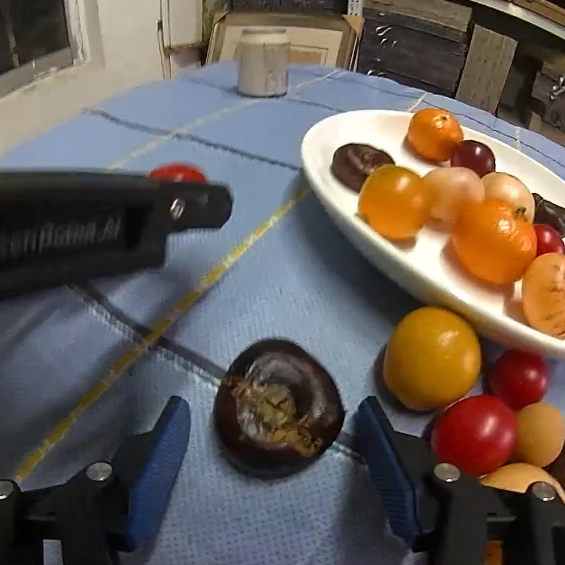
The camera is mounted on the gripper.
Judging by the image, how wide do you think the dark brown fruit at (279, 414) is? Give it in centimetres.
4cm

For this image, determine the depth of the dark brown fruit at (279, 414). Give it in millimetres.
106mm

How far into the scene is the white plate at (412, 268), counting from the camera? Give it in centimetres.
12cm

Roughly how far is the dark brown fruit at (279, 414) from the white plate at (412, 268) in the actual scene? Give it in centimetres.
7cm

